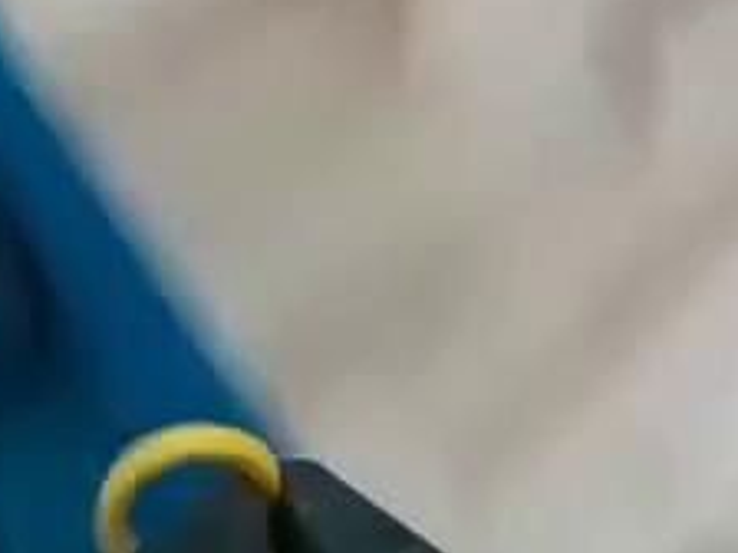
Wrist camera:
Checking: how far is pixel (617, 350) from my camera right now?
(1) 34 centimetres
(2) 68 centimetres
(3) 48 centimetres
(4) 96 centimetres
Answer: (1) 34 centimetres
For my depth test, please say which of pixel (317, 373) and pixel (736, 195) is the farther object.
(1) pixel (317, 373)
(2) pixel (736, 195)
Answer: (2) pixel (736, 195)
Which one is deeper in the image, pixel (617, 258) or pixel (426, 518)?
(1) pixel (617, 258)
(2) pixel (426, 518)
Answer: (1) pixel (617, 258)
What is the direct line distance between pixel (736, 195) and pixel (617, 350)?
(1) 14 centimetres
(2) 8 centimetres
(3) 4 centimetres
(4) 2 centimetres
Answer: (2) 8 centimetres
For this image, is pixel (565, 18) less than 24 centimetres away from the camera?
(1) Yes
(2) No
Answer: (2) No
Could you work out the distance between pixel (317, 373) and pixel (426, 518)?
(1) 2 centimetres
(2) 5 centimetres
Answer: (2) 5 centimetres
